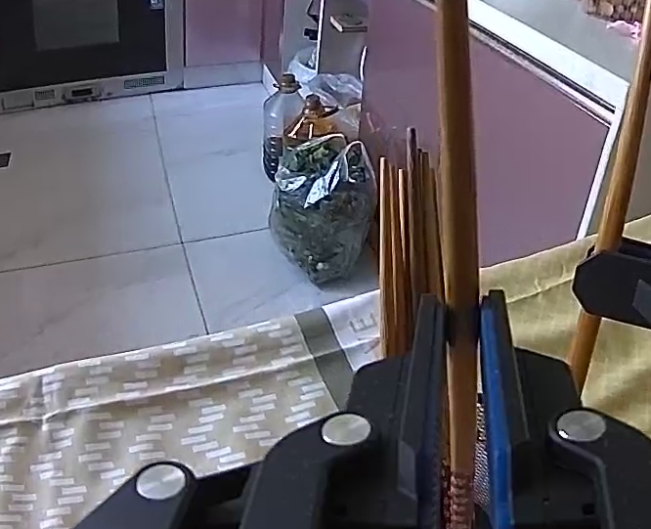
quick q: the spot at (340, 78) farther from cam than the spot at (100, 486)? yes
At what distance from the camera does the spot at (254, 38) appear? 2.445 meters
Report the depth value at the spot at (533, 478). 0.075 meters
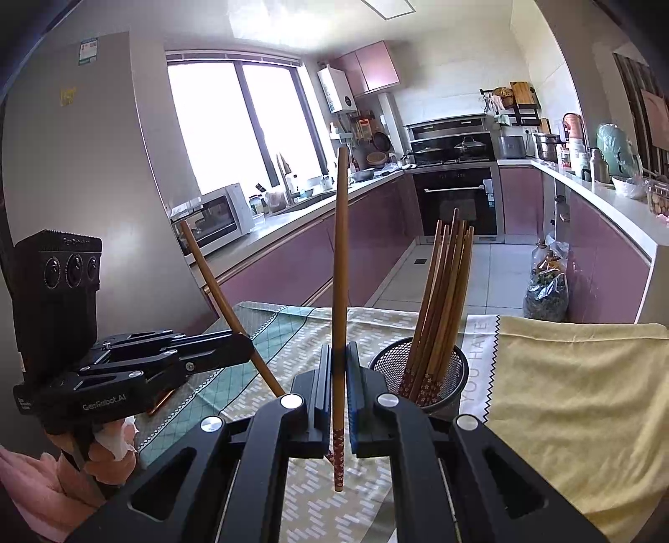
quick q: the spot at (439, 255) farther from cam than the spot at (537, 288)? no
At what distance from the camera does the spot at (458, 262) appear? 0.209 meters
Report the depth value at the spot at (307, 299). 1.219 meters
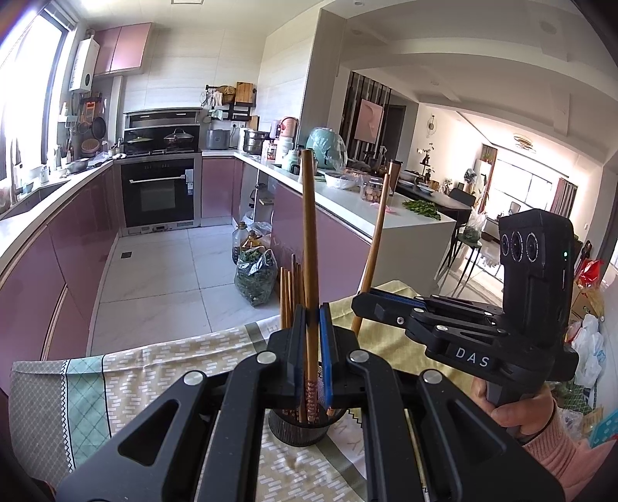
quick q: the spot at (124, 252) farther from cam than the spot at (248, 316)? yes
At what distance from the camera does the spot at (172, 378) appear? 0.276 meters
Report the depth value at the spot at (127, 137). 1.717 meters
